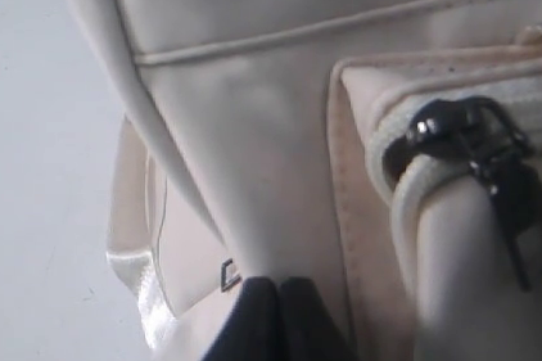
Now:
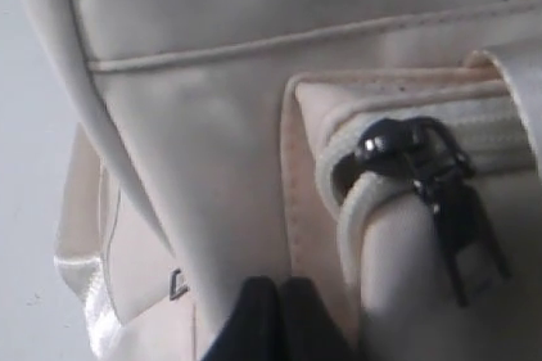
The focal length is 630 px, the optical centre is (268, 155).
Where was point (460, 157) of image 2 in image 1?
[517, 136]
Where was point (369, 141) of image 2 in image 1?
[421, 124]
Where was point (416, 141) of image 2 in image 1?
[471, 122]
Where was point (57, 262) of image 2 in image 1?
[108, 257]
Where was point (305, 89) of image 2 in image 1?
[351, 74]
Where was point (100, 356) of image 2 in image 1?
[155, 349]
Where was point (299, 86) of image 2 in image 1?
[346, 71]
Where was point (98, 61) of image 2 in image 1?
[143, 54]
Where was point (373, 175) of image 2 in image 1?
[426, 158]
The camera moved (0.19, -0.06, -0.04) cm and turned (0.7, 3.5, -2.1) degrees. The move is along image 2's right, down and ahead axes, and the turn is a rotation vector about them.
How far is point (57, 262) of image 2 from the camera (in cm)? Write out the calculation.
In image 1: (108, 257)
Lens distortion: small
Without the rotation = (108, 257) rotated by (-0.7, -3.5, 2.1) degrees = (62, 260)
Disparity in x = 62 - 57 = 5 px, too small to triangulate
Estimated depth ≈ 28.6 cm
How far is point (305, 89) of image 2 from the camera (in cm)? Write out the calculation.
In image 1: (351, 74)
Lens distortion: small
Without the rotation = (351, 74) rotated by (-0.7, -3.5, 2.1) degrees = (315, 85)
Disparity in x = 315 - 305 = 10 px
Pixels from centre = 315 - 268 = 47 px
Depth = (focal length · move right - pixels from centre · move ahead) / disparity = (630 · 0.19 - 47 · (-0.04)) / 10 = (119.7 - (-1.88)) / 10 = 121.58 / 10 = 12.2 cm
